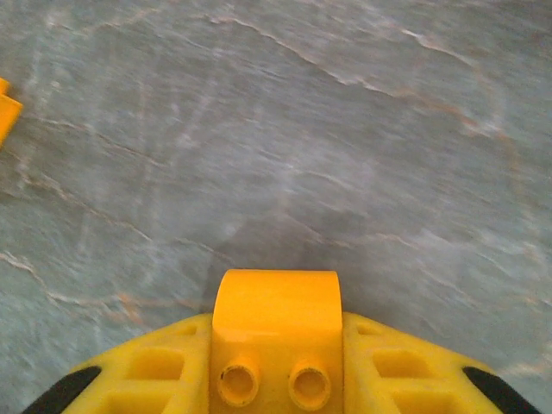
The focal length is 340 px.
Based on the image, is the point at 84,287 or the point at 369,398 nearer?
the point at 369,398

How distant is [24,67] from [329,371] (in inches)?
5.54

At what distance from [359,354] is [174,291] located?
0.061m

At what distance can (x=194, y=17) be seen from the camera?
0.115 metres

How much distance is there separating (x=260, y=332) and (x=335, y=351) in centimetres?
1.7

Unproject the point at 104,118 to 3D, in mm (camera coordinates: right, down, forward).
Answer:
(-59, -29, 114)

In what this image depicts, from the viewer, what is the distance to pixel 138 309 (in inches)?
4.12

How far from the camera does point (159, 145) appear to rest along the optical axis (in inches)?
4.35

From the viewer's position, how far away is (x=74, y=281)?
0.108 metres

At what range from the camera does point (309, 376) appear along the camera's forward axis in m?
0.074

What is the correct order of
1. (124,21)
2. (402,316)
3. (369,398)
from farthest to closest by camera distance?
(124,21) → (402,316) → (369,398)

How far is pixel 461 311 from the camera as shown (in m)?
0.095

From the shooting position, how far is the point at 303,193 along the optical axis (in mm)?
104

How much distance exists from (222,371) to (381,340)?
0.035 m

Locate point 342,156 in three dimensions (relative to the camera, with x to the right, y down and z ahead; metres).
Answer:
(0.020, -0.015, 0.104)

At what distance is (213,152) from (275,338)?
0.061 m

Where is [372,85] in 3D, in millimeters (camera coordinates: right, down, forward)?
(29, -37, 106)

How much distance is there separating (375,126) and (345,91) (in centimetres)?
1.5

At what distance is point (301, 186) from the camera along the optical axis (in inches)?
4.10

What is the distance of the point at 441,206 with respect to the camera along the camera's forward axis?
9.9cm

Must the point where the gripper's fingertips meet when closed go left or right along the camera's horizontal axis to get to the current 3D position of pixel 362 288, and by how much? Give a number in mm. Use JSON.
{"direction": "right", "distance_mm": 24}

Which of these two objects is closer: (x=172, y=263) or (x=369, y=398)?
(x=369, y=398)

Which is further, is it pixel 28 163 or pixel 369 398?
pixel 28 163

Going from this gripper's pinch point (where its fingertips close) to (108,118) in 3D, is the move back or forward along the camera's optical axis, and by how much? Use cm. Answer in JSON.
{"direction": "forward", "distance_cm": 2.0}

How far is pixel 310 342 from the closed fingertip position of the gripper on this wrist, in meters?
0.020

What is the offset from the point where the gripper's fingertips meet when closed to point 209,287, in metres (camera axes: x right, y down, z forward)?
(-0.022, -0.010, 0.010)

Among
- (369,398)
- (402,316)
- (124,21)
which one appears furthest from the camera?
(124,21)
